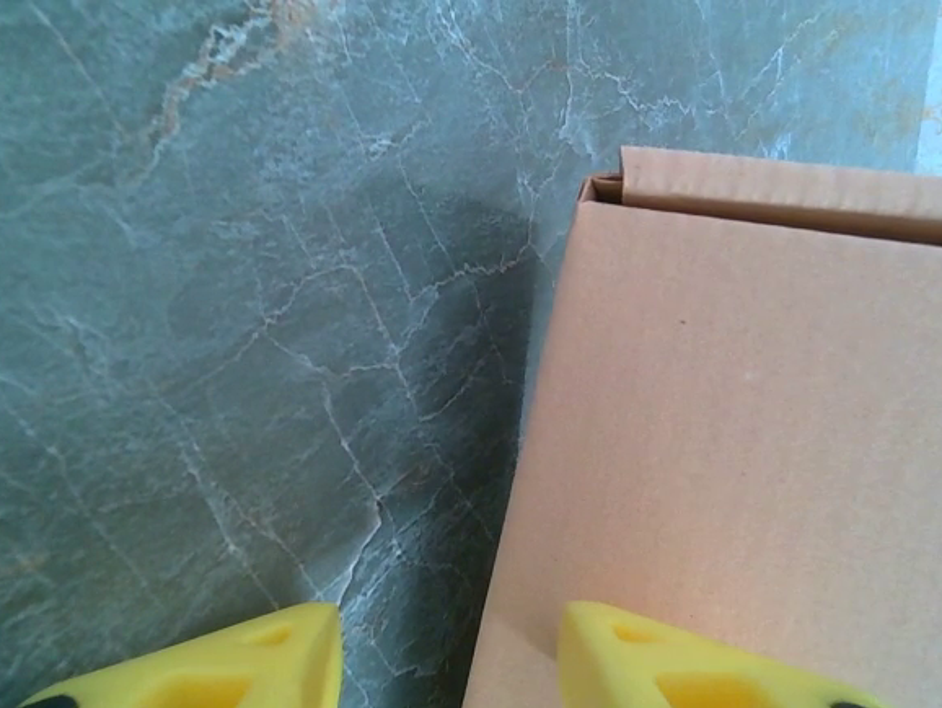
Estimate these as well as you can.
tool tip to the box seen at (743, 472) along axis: 0.7 centimeters
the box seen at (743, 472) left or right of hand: Right
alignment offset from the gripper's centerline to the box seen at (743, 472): Right by 4.1 centimeters, then up by 2.3 centimeters
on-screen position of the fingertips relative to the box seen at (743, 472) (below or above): Below
